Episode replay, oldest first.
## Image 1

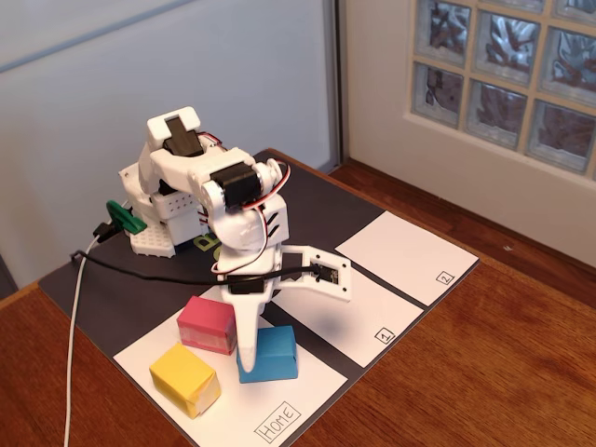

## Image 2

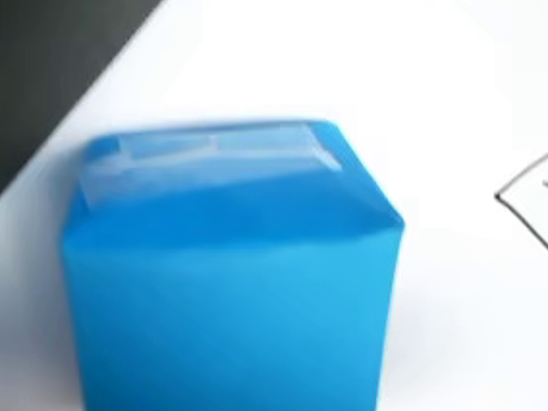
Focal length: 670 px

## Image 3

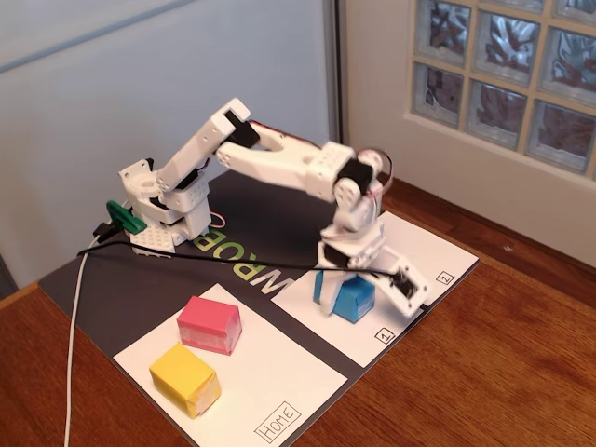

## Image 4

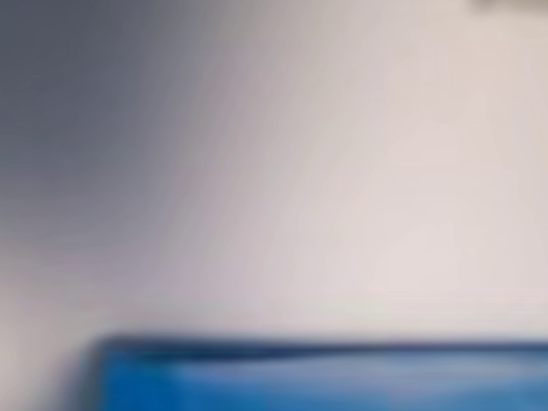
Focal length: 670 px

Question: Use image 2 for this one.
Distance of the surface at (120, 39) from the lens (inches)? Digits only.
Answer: 5.6

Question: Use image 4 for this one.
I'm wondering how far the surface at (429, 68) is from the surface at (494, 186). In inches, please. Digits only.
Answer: 0.8

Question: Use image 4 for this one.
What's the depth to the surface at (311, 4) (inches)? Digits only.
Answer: 3.4

